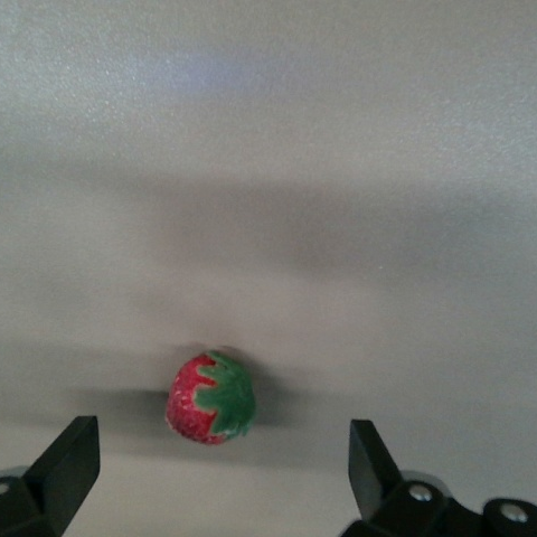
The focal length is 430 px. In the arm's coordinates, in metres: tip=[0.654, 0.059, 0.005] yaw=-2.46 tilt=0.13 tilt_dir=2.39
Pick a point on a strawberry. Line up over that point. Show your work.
Strawberry: pixel (210, 403)
Spot straight below the gripper: (228, 418)
Error right in the image ≈ -0.004 m
Error up in the image ≈ 0.022 m
Image right, in the arm's axes = (cos(yaw), sin(yaw)) = (cos(-2.46), sin(-2.46)) = (-0.777, -0.630)
Image up, in the arm's axes = (-sin(yaw), cos(yaw)) = (0.630, -0.777)
Move = error right × image right + error up × image up = -0.004 × (-0.777, -0.630) + 0.022 × (0.630, -0.777) = (0.017, -0.015) m
Goal = tip + move = (0.654, 0.059) + (0.017, -0.015) = (0.671, 0.044) m
Distance to move = √(0.017² + (-0.015)²) = 0.023 m
Lined up before moving (within 0.02 m)? 0.023 ≥ 0.02, so no
